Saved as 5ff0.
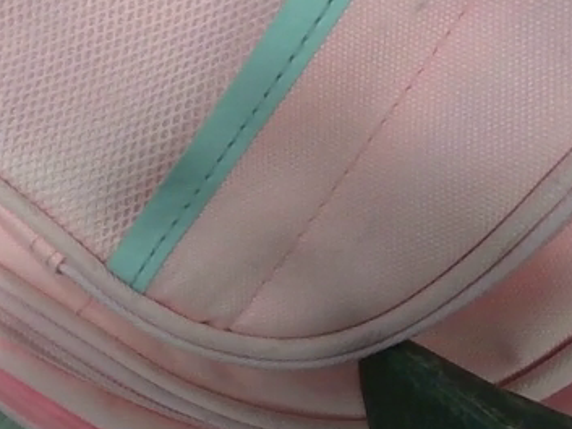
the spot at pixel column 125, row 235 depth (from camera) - 13.2 cm
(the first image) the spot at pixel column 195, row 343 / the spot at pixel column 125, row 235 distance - 2.5 cm
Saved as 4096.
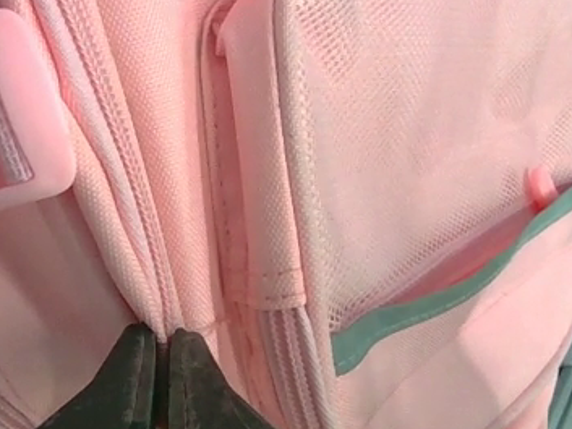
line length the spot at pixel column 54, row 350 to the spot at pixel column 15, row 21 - 6.6 cm
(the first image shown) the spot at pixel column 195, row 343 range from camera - 13.5 cm
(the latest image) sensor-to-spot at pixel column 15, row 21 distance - 11.6 cm
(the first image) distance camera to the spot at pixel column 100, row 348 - 14.2 cm
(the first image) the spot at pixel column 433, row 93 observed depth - 12.6 cm
